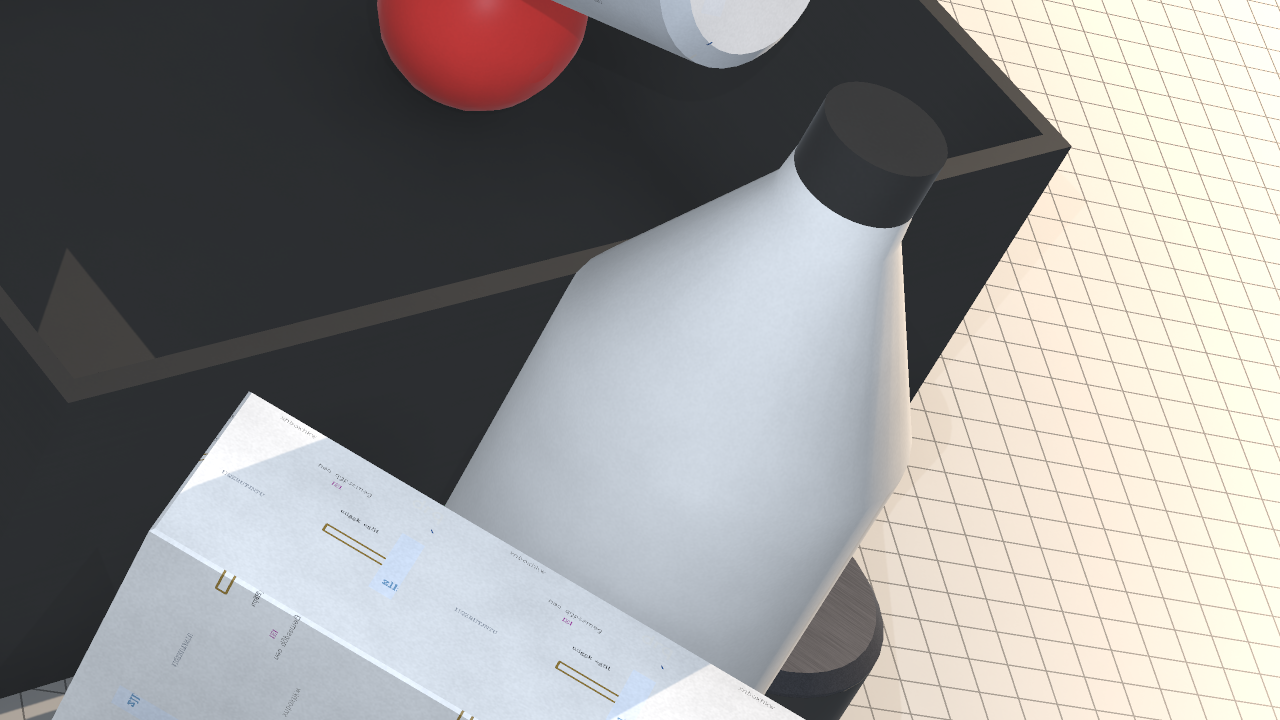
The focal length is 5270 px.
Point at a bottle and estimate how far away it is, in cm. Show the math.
Location: (725, 396)
Edges: (605, 601), (903, 97)
Span in the image = √((903 - 605)² + (601 - 97)²) = 586 px
True span ≈ 13.3 cm
Distance = focal length × true span / span in the image = 5270 × 13.3 / 586 = 119.6 cm
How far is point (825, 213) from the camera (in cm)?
115.4
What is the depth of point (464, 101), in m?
1.605
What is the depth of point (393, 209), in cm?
157.9
